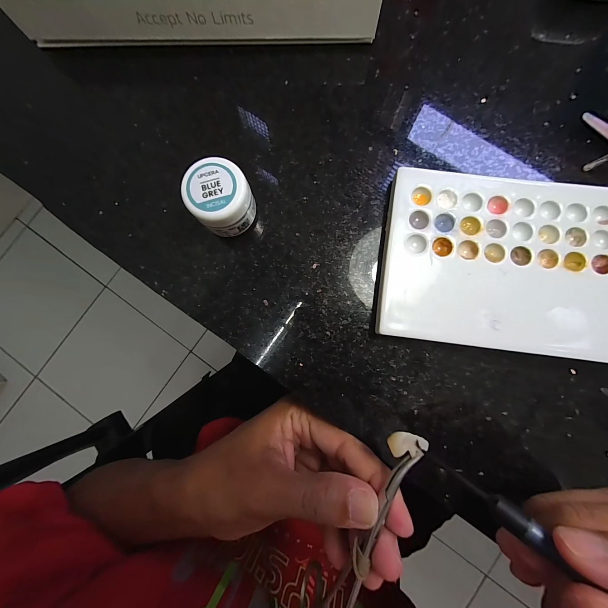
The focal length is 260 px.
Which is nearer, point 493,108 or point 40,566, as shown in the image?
point 493,108

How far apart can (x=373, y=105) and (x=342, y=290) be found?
117 mm

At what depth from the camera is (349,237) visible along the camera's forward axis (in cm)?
15.2

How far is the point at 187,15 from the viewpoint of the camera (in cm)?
14.8

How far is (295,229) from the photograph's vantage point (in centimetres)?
15.3

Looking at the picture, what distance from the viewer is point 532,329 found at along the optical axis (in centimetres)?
13.6

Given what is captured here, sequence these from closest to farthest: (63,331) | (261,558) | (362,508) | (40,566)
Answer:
(362,508) → (40,566) → (261,558) → (63,331)

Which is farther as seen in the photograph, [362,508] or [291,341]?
[291,341]

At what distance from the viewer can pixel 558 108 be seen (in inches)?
6.07

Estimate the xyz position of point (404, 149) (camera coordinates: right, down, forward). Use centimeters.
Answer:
(6.1, -9.4, 15.5)

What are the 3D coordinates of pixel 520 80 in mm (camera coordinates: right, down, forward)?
(132, -136, 156)

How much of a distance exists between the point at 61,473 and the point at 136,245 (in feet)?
1.488

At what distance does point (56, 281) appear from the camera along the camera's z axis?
86.2 cm

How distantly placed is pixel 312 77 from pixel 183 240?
5.09 inches

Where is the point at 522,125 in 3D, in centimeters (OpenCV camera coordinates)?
(13.1, -10.7, 15.4)

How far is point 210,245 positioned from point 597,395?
0.232 metres

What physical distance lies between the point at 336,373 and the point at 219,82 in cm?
19.7

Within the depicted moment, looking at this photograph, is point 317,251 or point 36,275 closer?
point 317,251

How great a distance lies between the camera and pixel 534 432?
0.455 ft

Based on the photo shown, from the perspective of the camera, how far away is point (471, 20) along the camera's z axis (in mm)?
161

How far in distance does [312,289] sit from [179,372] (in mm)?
957

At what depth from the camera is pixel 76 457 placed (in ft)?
1.328

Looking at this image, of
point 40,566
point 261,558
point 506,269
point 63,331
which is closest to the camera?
point 506,269
